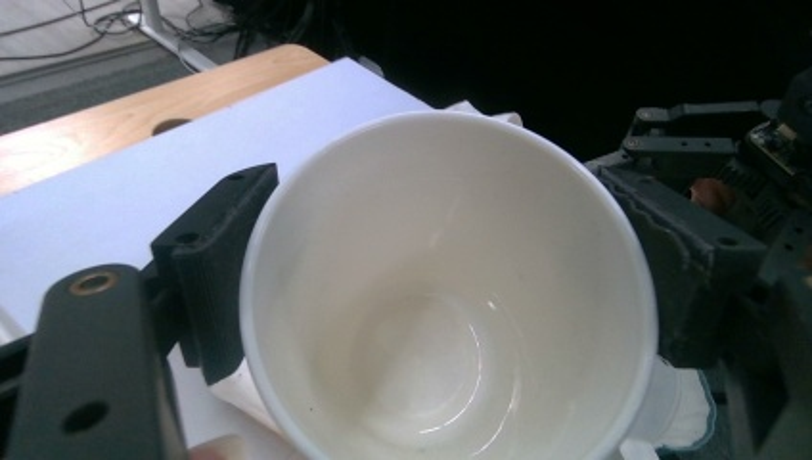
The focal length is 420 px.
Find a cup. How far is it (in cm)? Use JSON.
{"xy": [451, 296], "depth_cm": 12.3}
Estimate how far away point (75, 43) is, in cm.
153.6
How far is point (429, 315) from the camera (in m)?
0.122
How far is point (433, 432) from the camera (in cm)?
10.4
